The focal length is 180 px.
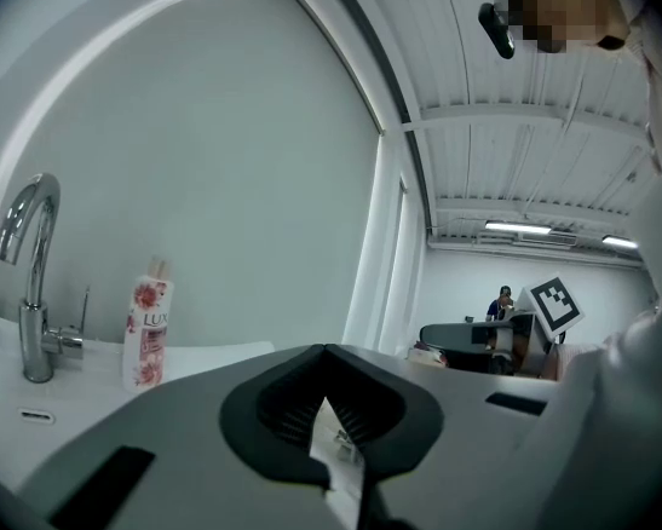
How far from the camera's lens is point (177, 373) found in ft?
0.847

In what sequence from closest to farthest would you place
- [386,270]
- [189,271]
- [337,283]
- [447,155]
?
1. [189,271]
2. [337,283]
3. [386,270]
4. [447,155]

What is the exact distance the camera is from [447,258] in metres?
3.217

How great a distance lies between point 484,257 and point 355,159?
3343 mm

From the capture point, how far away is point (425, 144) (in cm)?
154.0

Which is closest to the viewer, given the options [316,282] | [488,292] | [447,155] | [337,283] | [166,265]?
[166,265]

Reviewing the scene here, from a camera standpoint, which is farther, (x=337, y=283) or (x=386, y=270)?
(x=386, y=270)

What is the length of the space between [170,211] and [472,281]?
3.992m

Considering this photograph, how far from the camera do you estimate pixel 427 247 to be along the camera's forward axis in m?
3.420

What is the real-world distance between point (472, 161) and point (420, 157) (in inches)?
26.44

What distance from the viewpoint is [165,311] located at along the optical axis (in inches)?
8.53

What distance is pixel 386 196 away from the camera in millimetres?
1271

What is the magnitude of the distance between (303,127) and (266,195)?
1.276 feet

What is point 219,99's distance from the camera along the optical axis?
37.5 centimetres

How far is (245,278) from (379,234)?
94.8cm

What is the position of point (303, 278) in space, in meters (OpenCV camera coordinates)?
(-0.120, 0.061, 0.782)

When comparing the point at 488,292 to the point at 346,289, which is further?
the point at 488,292

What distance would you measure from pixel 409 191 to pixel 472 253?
2.066m

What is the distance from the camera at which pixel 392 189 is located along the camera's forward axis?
1287 mm

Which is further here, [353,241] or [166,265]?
[353,241]

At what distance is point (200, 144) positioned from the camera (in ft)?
1.213

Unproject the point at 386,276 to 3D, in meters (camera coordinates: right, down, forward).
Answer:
(0.393, 0.082, 1.265)

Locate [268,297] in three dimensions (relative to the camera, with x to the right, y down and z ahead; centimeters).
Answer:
(-22.6, 11.7, 63.3)
